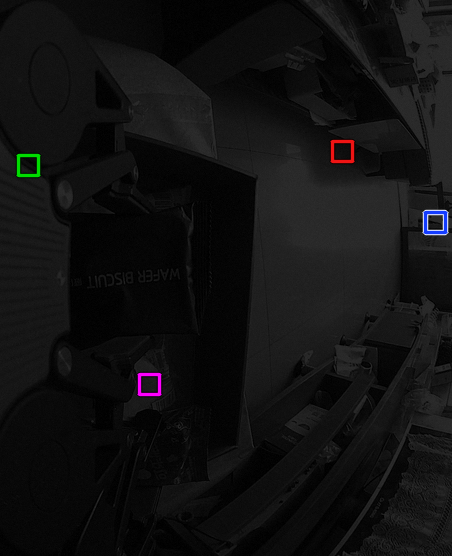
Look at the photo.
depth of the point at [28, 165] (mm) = 44
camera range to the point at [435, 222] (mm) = 2096
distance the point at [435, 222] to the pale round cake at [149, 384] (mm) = 2831
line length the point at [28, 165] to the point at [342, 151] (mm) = 1392
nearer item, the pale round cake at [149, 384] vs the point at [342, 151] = pale round cake at [149, 384]
